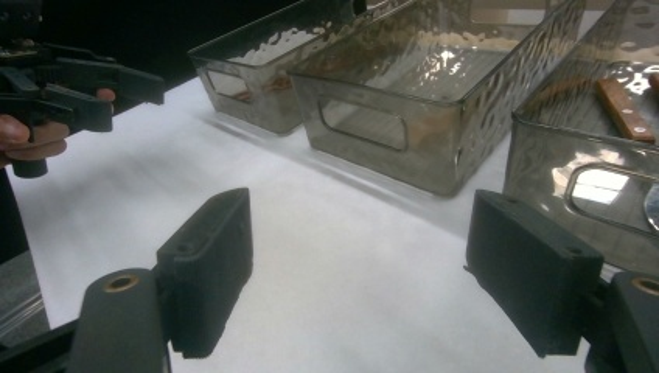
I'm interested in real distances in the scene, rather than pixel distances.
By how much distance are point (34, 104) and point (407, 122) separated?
0.819 ft

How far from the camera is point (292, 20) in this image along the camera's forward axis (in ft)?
1.59

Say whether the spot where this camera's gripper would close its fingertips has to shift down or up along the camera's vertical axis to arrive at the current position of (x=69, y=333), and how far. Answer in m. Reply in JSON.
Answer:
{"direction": "down", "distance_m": 0.018}

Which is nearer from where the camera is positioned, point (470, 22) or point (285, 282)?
point (285, 282)

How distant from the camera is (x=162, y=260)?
0.07 m

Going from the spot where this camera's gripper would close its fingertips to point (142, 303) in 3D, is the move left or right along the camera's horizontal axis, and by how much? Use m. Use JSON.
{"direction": "left", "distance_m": 0.040}

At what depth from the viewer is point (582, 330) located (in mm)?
66

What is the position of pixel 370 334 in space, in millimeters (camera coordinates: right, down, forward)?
(22, 79, 179)

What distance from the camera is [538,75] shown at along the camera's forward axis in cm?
28.6

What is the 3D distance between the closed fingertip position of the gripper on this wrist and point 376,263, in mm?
110

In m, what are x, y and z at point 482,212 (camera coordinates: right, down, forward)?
(0.041, 0.007, 0.089)

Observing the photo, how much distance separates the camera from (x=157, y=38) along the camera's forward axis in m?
0.54

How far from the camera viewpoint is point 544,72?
296 mm

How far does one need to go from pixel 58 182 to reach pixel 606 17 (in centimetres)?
53.9

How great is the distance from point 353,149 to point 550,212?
0.15 metres

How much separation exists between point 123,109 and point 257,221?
1.299ft

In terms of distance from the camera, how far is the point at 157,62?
1.829ft

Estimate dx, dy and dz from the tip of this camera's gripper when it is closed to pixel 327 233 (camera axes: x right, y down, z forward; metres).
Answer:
(-0.010, 0.027, 0.128)

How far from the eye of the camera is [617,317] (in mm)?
56

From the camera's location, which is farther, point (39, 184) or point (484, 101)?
point (39, 184)

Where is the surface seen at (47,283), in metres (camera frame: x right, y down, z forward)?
(-0.217, 0.075, 0.259)

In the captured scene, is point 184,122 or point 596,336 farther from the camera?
point 184,122

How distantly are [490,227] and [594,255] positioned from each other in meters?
0.03

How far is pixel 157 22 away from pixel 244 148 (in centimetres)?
34.2

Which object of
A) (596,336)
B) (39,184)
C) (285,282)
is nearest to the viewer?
(596,336)

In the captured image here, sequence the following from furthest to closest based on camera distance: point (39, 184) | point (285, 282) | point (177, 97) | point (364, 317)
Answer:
1. point (177, 97)
2. point (39, 184)
3. point (285, 282)
4. point (364, 317)

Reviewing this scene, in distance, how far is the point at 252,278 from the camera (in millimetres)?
223
